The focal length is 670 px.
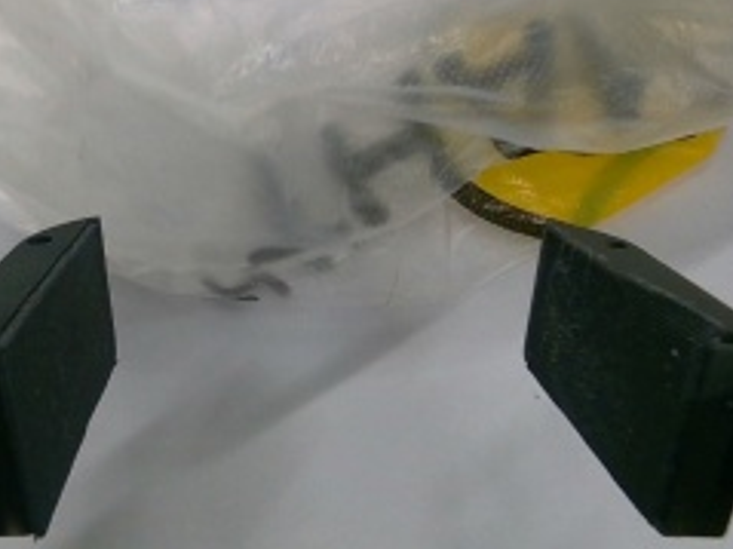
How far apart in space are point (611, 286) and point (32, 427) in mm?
74

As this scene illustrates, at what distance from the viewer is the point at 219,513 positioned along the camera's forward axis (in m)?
0.118

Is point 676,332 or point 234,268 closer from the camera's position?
point 676,332

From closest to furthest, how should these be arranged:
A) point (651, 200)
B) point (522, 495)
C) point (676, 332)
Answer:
point (676, 332) < point (522, 495) < point (651, 200)

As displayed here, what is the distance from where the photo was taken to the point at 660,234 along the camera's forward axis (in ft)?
0.592

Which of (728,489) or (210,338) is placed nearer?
(728,489)

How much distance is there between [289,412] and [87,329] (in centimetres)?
5.0

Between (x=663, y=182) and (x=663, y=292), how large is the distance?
120 millimetres

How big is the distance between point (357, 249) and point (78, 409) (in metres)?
0.083

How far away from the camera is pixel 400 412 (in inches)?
5.39

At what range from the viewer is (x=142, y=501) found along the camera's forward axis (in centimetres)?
11.6

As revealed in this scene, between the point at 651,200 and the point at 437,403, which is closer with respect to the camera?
the point at 437,403

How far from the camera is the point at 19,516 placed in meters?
0.072

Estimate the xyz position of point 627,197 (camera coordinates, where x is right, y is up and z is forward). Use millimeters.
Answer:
(66, 20, 183)

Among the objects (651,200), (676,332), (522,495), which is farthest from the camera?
(651,200)

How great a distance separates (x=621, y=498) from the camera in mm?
138

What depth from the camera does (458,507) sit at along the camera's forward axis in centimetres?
12.9

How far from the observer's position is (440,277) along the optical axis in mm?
157

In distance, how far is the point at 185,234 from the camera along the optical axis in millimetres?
145

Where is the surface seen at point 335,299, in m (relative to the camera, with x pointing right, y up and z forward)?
(-0.007, -0.006, 0.149)

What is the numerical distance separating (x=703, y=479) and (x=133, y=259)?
0.111m

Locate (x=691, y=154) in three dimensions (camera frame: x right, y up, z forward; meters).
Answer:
(0.088, 0.033, 0.197)
